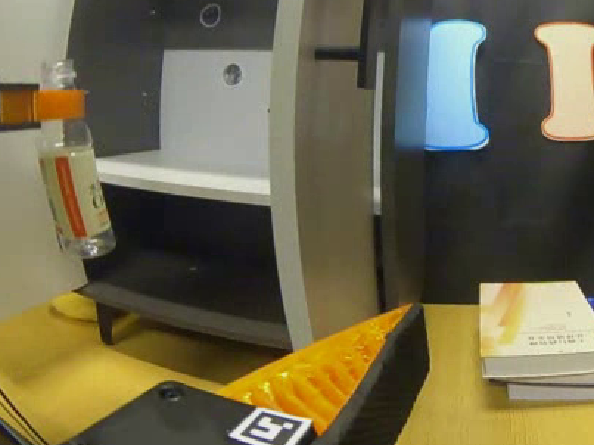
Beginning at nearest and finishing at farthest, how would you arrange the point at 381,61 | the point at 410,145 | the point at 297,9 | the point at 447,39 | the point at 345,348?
the point at 345,348
the point at 297,9
the point at 381,61
the point at 410,145
the point at 447,39

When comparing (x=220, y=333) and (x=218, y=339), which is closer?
(x=220, y=333)

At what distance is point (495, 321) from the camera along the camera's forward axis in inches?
25.04

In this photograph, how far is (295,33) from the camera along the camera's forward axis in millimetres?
235

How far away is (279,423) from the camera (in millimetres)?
95

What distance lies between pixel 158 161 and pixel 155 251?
21.5 cm

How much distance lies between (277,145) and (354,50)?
0.077 meters

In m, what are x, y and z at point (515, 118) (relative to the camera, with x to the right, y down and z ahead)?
(0.443, -0.240, 0.855)

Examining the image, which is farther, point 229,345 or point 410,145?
point 229,345

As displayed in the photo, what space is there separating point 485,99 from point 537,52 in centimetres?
17.3

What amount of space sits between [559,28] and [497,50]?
0.165m

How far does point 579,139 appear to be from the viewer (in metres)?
0.842

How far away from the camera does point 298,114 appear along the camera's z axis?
25.4cm

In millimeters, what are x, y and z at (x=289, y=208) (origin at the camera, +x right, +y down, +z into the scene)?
(-4, -8, 265)

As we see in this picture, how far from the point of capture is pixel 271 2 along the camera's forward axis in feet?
2.557

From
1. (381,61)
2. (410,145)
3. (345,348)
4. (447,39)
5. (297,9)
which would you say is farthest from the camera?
(447,39)

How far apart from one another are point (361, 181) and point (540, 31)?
2.345 feet

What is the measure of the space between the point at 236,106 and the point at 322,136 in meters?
0.602

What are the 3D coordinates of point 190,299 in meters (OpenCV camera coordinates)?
(-0.178, 0.139, 0.723)

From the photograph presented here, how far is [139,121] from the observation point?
0.871 meters

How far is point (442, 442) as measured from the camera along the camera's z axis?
1.744ft

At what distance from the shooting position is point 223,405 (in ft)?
0.332

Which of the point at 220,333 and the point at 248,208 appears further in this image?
the point at 248,208
